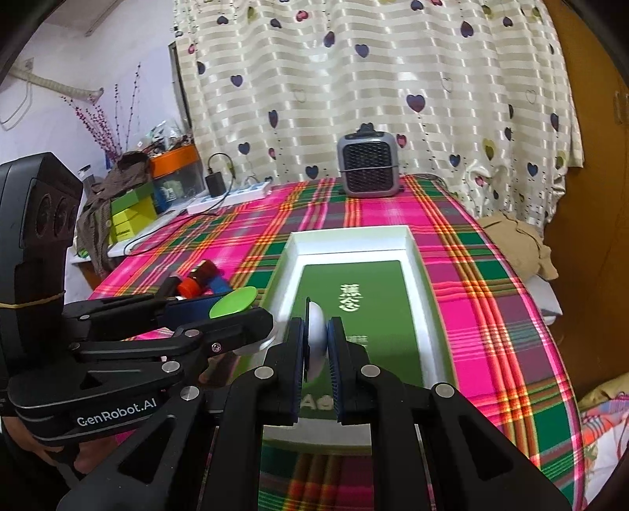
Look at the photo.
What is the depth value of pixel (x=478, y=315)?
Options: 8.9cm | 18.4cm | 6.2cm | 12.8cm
18.4cm
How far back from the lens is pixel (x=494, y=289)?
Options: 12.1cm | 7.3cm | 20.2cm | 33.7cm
20.2cm
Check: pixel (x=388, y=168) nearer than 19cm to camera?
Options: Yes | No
No
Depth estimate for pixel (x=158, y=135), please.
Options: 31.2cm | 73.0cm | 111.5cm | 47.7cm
73.0cm
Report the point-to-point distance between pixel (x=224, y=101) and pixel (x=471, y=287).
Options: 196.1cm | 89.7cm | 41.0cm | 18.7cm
89.7cm
